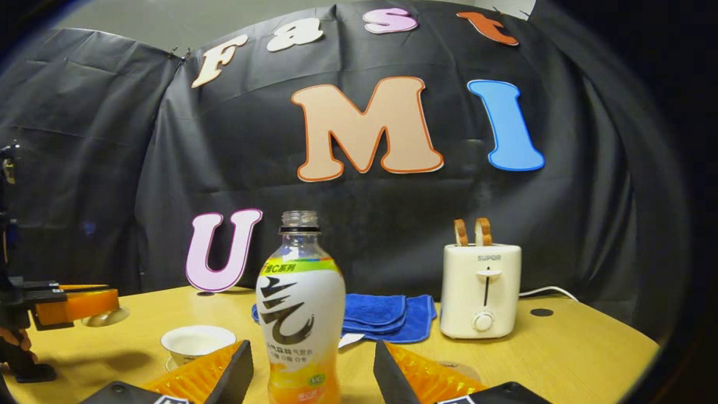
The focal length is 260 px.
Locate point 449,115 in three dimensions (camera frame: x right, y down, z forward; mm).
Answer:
(254, -274, 626)

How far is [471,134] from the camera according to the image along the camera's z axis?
60.6 cm

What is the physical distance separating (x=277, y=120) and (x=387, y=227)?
0.49 metres

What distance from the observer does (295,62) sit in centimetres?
75.3

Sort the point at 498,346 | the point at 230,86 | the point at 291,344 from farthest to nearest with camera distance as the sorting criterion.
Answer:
the point at 230,86 > the point at 498,346 > the point at 291,344

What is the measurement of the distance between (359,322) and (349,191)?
0.38m

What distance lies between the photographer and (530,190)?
1.768 feet

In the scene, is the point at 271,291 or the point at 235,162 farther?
the point at 235,162

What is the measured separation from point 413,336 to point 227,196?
0.71 meters

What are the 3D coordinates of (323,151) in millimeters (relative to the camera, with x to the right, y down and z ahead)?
(-95, -161, 677)

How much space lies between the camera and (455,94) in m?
0.63

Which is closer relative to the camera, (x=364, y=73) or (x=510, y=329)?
(x=510, y=329)

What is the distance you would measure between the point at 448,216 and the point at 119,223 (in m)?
1.28

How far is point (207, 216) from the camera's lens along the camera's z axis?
0.74 meters

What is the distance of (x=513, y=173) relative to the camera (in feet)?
1.85

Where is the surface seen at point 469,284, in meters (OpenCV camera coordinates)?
(0.176, 0.136, 0.345)

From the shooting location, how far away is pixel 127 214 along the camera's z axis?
77.0 centimetres

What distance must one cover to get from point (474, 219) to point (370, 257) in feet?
0.96

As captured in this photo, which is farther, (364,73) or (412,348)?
(364,73)

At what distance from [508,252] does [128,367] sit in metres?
0.59

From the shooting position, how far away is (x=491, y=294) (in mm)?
324

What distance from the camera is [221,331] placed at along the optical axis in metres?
0.22

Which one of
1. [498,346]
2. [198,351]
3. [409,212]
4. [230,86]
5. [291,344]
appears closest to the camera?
[291,344]
